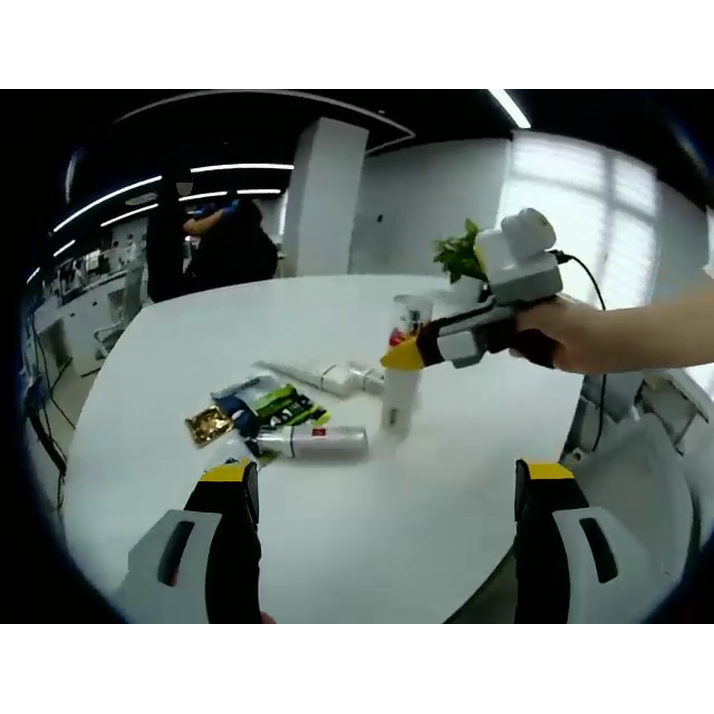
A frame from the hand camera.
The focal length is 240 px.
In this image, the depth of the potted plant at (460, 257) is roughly 88.1 cm.
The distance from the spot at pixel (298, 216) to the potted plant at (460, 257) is 221.0 cm.
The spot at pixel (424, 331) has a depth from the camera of 21.0 cm.
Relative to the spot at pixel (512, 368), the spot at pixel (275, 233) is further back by 408.6 cm.
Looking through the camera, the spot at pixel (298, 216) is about 220.6 cm away.
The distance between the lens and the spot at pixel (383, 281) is 116.5 cm.
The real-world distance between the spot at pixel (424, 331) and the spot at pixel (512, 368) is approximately 40.1 cm.
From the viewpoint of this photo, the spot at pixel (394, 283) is 113.8 cm away.
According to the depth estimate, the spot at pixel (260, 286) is 86.4 cm from the camera.
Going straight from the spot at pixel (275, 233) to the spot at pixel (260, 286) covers 503.9 cm.
